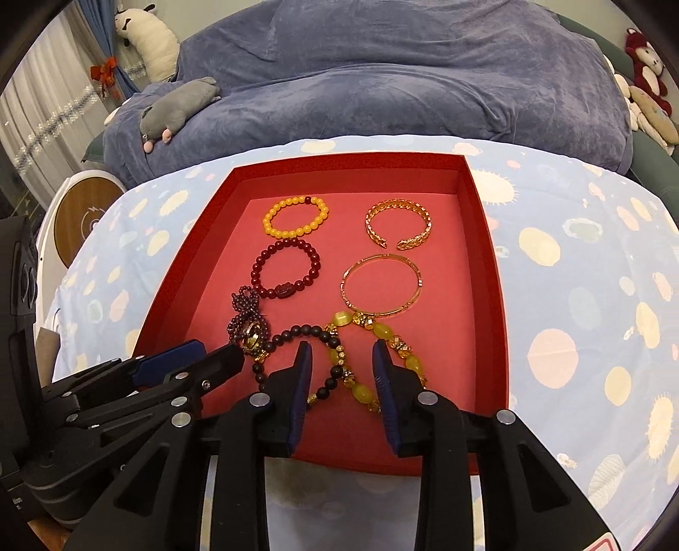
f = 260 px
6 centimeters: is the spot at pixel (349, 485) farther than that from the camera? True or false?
True
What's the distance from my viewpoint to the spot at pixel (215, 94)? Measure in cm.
91.8 centimeters
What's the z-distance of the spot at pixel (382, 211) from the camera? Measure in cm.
23.9 centimeters
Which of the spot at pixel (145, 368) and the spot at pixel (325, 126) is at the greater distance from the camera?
The spot at pixel (325, 126)
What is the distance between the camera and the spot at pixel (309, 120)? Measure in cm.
66.3 centimeters
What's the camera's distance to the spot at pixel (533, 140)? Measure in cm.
54.3 centimeters
